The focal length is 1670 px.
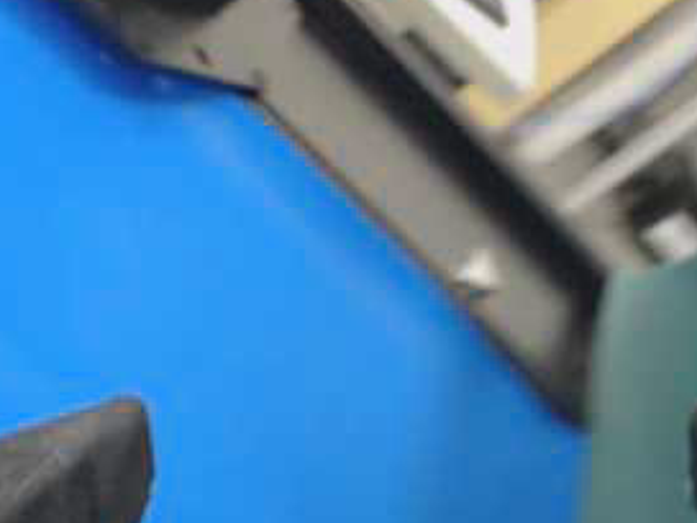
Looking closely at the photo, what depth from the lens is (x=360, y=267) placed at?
30.39 inches

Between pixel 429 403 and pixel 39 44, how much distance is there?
232mm

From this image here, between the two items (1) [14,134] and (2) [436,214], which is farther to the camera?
(2) [436,214]

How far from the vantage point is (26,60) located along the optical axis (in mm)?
675

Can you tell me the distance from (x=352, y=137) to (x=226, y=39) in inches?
3.70

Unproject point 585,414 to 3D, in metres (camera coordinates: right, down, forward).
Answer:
(0.124, 0.080, 0.863)

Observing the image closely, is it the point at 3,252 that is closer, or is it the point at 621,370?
the point at 3,252

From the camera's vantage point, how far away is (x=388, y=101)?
0.87 m

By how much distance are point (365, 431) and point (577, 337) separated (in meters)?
0.23

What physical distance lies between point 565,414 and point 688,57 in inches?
49.39

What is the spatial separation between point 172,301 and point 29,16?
132mm

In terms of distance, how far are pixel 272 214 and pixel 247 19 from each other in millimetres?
98

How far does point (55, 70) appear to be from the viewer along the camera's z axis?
68.5cm

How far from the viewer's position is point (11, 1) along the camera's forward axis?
688 mm

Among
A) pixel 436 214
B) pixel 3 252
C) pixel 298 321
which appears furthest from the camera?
pixel 436 214

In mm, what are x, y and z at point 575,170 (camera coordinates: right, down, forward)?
(290, -116, 2127)

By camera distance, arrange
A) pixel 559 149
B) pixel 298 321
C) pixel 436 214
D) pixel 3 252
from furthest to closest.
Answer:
pixel 559 149, pixel 436 214, pixel 298 321, pixel 3 252

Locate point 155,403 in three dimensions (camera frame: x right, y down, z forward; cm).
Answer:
(-7.2, 5.3, 62.5)

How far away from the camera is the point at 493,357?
0.83 metres

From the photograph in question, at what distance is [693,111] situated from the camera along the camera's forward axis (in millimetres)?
1946

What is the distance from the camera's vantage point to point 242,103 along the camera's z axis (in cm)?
77.0

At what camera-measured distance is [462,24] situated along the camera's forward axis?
1078mm
